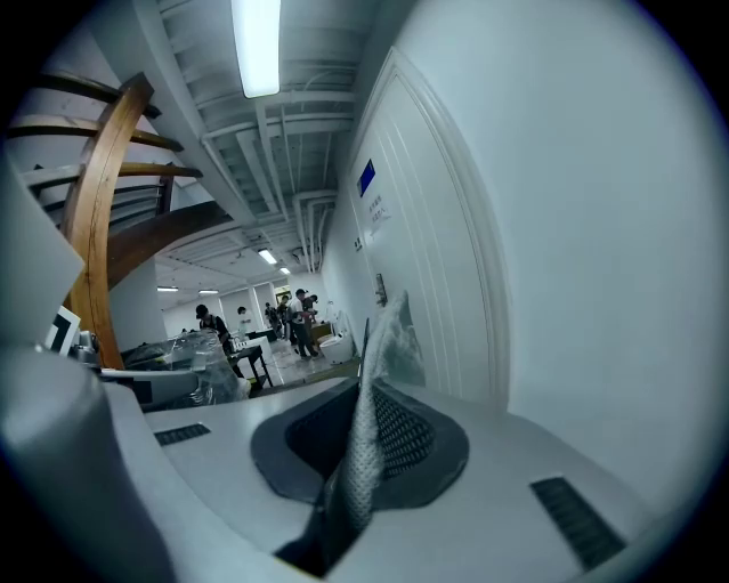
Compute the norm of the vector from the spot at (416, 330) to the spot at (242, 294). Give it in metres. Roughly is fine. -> 5.44
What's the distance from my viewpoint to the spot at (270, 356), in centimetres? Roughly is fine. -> 466
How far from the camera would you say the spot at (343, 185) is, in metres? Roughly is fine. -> 1.55
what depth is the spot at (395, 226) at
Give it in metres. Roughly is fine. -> 0.88
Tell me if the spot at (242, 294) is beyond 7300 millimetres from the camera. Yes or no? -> no
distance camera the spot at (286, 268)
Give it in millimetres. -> 4396
